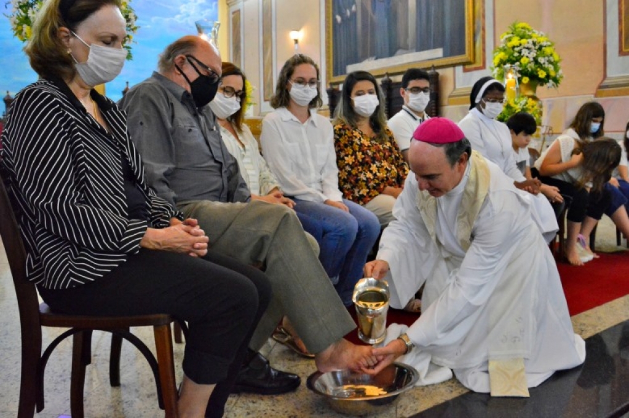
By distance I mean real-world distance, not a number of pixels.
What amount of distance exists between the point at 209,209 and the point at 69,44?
740 mm

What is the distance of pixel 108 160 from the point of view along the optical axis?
5.88 feet

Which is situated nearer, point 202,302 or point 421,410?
point 202,302

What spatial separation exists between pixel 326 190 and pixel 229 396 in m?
1.55

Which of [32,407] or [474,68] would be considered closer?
[32,407]

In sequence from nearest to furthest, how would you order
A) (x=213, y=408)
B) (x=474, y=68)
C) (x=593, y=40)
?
(x=213, y=408)
(x=593, y=40)
(x=474, y=68)

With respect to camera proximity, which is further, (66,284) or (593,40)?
(593,40)

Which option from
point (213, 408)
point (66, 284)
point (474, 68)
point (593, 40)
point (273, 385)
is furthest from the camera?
point (474, 68)

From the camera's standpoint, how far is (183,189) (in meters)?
2.42

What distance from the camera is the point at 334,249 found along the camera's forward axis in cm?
311

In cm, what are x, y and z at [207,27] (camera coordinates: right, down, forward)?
(-96, -162, 549)

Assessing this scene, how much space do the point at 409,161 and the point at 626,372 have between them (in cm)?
128

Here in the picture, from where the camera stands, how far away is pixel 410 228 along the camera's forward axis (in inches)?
106

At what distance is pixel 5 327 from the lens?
3.30 meters

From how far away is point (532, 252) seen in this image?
2.46 meters

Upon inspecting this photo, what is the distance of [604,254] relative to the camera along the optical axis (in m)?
5.11

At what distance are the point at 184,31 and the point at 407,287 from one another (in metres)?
13.6

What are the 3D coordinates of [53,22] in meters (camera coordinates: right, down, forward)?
(-0.76, -0.54, 1.79)

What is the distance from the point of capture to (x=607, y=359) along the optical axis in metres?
2.68

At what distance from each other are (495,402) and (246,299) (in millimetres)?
1105

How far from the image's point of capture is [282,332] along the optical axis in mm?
2990

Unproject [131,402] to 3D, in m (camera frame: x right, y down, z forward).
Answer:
(-0.67, 0.72, 2.26)

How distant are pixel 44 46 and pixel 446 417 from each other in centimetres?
176
